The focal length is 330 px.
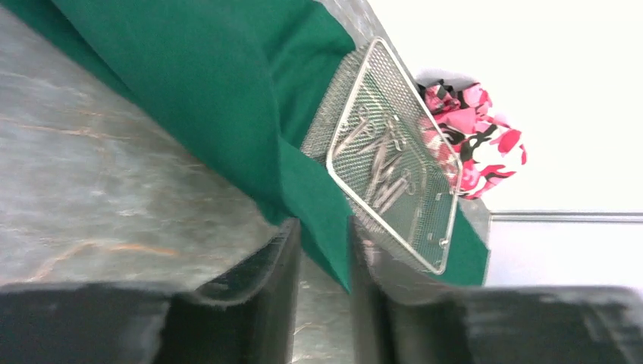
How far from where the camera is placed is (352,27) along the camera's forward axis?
548 mm

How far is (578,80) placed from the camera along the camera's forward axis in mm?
609

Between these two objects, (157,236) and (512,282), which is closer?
(157,236)

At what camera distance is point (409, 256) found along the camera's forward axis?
0.542 m

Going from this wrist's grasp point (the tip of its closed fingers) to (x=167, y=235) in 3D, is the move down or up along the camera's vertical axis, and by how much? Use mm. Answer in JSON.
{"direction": "down", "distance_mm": 32}

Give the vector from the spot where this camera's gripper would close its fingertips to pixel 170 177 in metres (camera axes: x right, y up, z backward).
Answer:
(-0.149, 0.024, -0.168)

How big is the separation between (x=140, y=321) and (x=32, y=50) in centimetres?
31.7

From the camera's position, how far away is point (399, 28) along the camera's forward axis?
642 mm

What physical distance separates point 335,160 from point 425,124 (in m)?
0.232

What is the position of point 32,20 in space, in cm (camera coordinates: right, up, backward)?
(-22.1, 12.3, -24.5)

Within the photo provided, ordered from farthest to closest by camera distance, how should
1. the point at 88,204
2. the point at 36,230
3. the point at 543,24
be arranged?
1. the point at 543,24
2. the point at 88,204
3. the point at 36,230

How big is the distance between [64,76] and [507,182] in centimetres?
96.3

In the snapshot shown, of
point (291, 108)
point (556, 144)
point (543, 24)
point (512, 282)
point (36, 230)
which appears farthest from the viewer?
point (512, 282)

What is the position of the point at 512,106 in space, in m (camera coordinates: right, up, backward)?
(0.401, 0.165, -0.702)

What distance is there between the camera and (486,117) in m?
0.699

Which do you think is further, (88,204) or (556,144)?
(556,144)

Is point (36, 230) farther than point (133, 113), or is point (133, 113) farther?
point (133, 113)

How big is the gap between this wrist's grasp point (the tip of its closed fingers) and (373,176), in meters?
0.424

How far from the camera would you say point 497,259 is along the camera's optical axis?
0.966 metres

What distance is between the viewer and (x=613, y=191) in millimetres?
799

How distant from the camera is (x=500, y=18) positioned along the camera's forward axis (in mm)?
567

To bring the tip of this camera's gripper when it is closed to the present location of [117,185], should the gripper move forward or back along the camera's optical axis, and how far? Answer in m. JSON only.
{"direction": "forward", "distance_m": 0.133}

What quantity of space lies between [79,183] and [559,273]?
1033 millimetres

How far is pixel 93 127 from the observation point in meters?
0.272

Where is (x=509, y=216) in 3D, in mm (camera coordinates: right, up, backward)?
(563, -103, -1005)

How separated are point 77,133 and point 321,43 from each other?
32.4cm

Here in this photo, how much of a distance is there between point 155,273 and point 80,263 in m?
0.060
